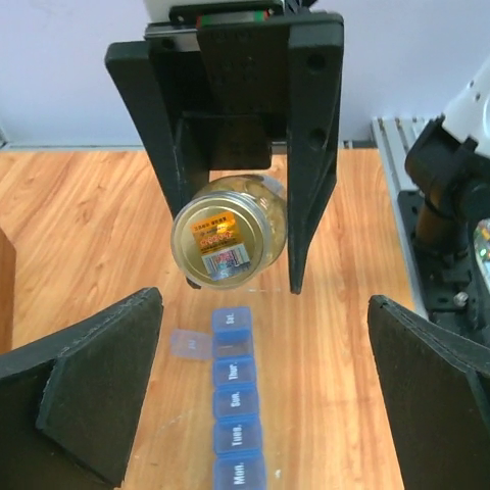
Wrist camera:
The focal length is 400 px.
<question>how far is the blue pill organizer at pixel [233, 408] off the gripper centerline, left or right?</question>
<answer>0.022 metres left, roughly.</answer>
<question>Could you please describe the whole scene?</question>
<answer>A black robotic gripper holds a jar with a gold-coloured lid above a wood-grain tabletop. On the table is a row of blue, see-through compartments labelled with days of the week, one with its lid open. Dark gripper fingers frame the lower part of the view, and more robotic equipment is visible on the right.</answer>
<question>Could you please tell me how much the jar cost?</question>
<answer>Sorry, I can't tell its price from the photo.</answer>
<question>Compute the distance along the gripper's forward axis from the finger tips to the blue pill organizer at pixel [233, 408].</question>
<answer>Looks like 0.030 metres.</answer>
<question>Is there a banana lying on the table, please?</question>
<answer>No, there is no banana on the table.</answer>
